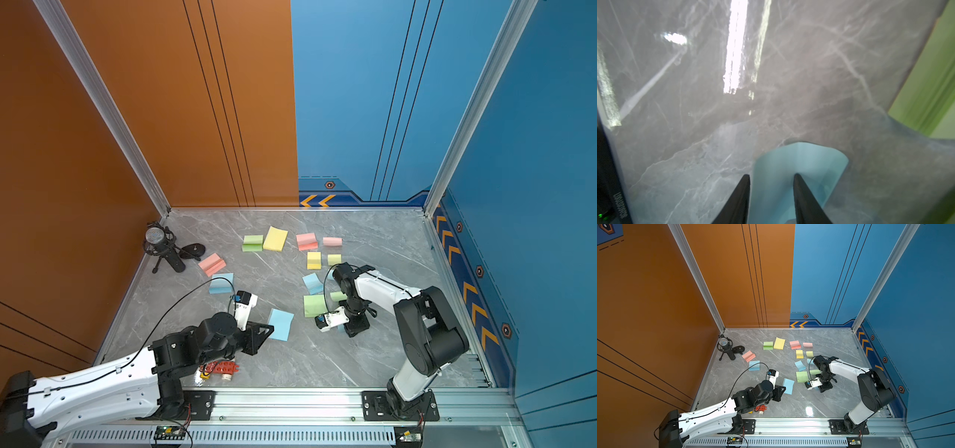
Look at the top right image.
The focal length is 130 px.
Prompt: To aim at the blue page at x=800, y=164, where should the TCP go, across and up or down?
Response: 21 mm right, 11 mm up

